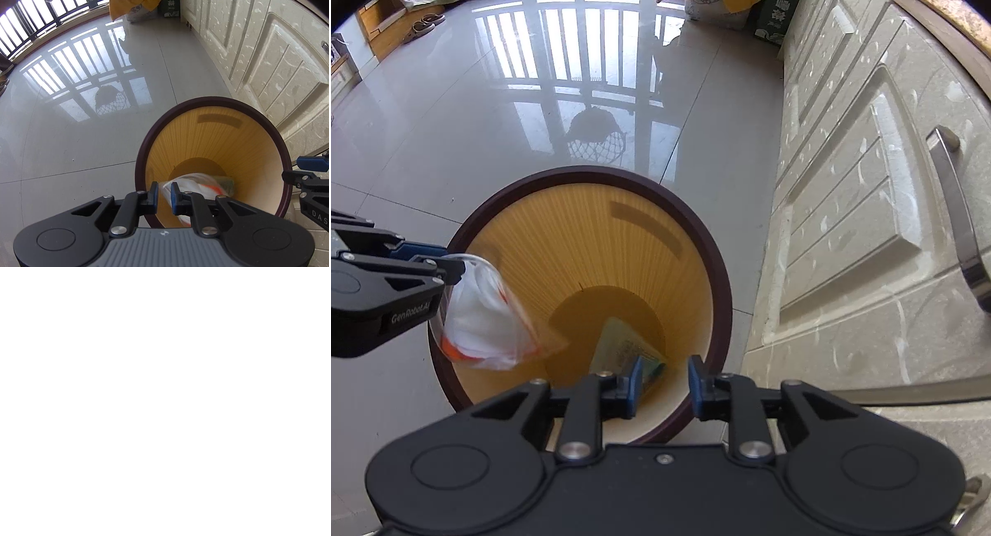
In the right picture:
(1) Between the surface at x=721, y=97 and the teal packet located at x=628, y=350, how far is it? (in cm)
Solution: 67.5 cm.
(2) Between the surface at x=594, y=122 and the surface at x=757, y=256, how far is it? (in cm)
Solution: 47.0 cm.
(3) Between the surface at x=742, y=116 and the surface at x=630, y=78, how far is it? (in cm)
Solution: 32.0 cm.
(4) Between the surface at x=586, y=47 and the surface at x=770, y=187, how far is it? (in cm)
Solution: 75.2 cm.
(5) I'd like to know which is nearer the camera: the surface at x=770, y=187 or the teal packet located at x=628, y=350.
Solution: The teal packet located at x=628, y=350.
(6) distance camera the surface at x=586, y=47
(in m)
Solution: 0.742 m.
